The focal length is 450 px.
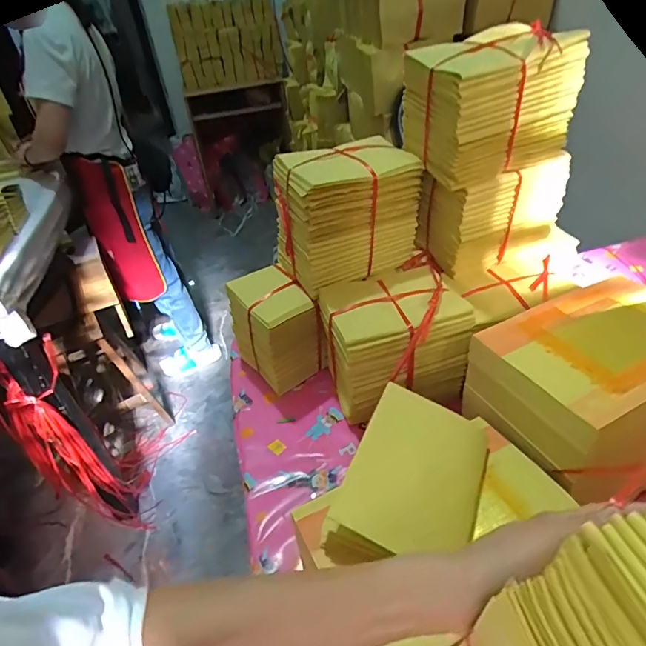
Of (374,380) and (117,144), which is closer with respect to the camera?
(374,380)

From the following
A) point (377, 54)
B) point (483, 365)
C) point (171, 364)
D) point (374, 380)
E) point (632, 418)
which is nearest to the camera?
point (632, 418)

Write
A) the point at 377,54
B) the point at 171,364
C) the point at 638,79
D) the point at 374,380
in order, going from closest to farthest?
the point at 374,380, the point at 638,79, the point at 377,54, the point at 171,364

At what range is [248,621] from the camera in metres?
0.283

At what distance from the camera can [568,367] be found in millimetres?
449

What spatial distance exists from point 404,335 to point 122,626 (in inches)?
14.60

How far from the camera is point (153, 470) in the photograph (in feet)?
4.938

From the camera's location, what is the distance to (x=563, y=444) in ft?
1.367

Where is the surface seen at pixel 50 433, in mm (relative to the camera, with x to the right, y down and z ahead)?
(-654, 264, 1076)

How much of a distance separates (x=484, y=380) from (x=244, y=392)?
0.347 metres

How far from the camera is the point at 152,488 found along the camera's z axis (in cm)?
142.6

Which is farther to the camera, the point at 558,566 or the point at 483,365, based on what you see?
the point at 483,365

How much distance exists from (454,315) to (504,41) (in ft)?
1.016

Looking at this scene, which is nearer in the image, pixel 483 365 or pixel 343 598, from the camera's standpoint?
pixel 343 598

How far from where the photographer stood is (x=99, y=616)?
0.276 m

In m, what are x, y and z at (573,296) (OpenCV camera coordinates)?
(0.298, -0.031, 0.534)

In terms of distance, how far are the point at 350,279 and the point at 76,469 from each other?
0.943 m

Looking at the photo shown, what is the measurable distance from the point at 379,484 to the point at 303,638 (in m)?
0.175

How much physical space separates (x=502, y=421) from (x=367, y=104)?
41.95 inches

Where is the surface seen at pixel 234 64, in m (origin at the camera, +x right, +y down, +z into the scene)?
(-0.444, -1.293, 2.250)

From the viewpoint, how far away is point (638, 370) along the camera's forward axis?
433 millimetres

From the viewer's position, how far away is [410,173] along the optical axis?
0.563 meters

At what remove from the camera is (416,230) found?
63.8cm
